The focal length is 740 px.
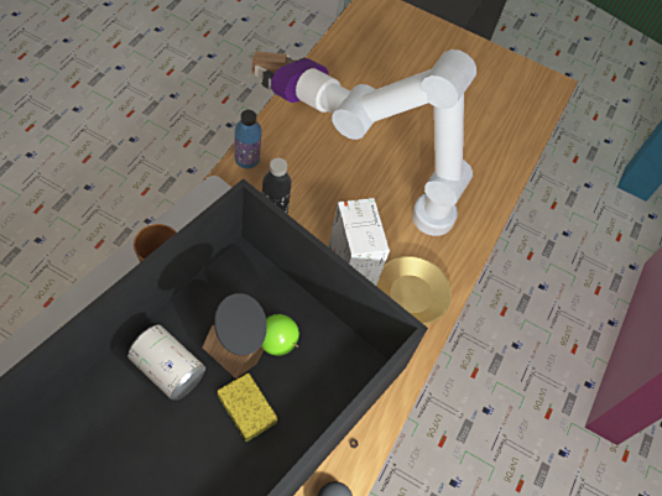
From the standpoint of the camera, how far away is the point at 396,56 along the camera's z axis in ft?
5.526

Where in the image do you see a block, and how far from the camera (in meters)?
(269, 61), 1.358 meters

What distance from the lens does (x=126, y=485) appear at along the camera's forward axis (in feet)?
3.747

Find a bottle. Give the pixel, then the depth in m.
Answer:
(248,140), 1.400 m

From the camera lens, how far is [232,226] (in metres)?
1.320

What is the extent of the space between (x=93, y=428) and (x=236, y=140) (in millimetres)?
585

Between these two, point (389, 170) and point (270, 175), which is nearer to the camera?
point (270, 175)

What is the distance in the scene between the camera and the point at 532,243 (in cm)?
244.7

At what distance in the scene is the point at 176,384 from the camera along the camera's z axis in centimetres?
116.3

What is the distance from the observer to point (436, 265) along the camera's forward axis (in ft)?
4.644

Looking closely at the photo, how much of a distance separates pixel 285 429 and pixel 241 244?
1.180ft

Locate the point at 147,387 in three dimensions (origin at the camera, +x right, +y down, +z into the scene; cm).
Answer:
(-30.4, 23.2, 122.3)

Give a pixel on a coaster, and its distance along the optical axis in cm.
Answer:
(240,324), 115.3 cm

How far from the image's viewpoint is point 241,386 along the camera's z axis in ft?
3.978

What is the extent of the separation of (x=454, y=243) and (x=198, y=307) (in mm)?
509

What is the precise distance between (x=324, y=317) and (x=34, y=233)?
130.1cm

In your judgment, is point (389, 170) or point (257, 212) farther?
point (389, 170)

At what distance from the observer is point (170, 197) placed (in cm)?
237.1

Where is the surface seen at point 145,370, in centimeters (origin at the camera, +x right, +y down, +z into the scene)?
(-29.9, 19.7, 118.7)
